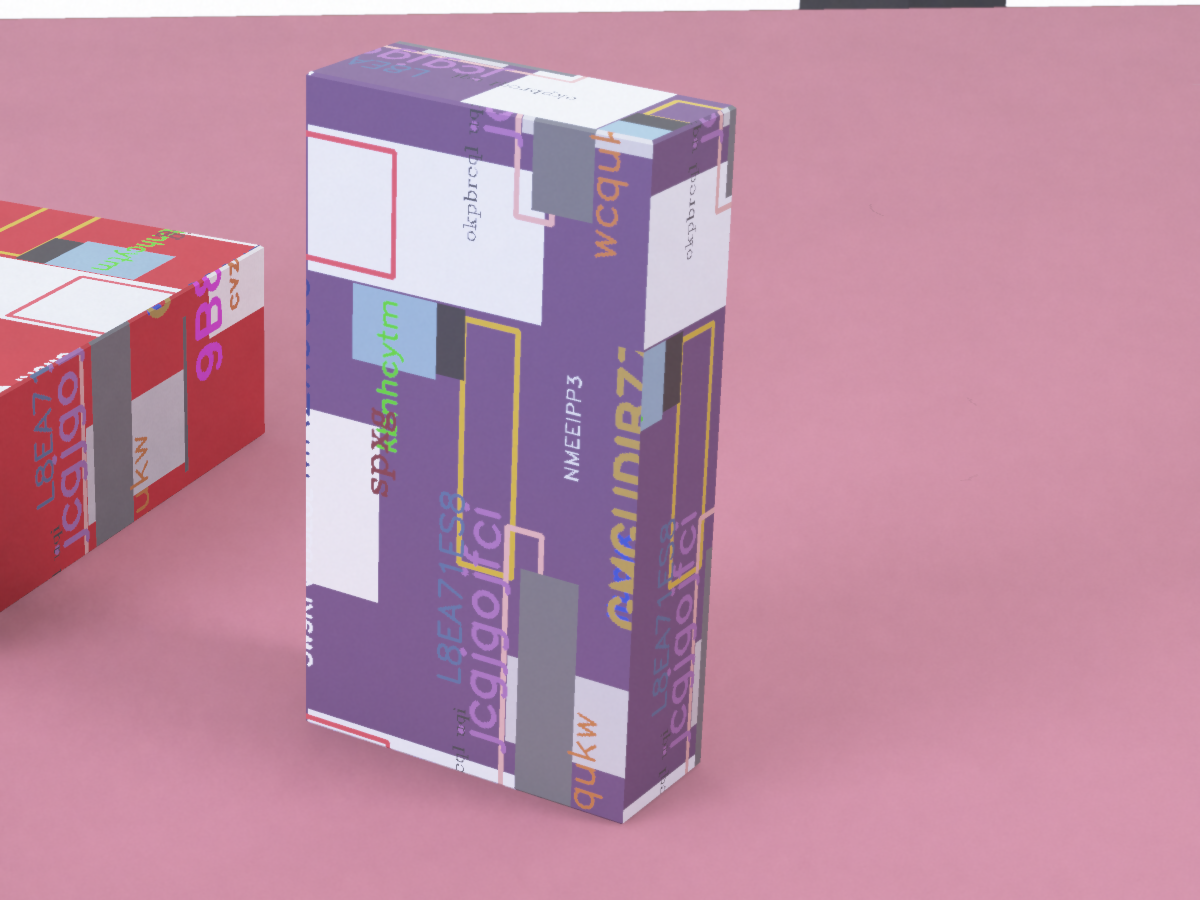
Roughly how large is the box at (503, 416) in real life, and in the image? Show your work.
Real size: about 17.3 cm
Opposite edges: (483, 778), (523, 65)
Size in pixels = sqrt((523 - 483)^2 + (778 - 65)^2) = 714 px
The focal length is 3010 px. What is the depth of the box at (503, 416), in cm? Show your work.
Distance = focal length * real size / size in pixels = 3010 * 17.3 / 714 = 72.9 cm
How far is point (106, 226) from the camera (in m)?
0.928
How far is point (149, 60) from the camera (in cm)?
135.2
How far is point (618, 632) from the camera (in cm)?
70.0
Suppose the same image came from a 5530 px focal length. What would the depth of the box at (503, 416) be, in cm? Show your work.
Distance = focal length * real size / size in pixels = 5530 * 17.3 / 714 = 134.0 cm
